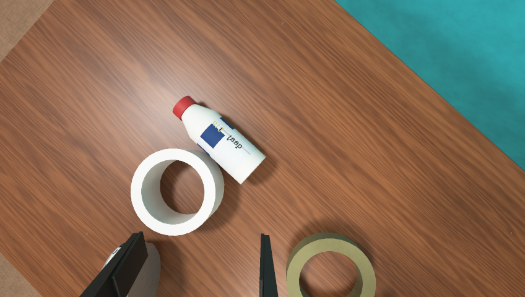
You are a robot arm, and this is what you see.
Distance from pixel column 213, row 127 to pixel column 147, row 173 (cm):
9.5
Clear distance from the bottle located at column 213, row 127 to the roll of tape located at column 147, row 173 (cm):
0.6
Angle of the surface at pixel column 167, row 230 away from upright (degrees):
90
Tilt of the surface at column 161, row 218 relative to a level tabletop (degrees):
89
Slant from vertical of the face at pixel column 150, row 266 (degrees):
0
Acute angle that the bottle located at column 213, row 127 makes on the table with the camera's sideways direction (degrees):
42
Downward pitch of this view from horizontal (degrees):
86
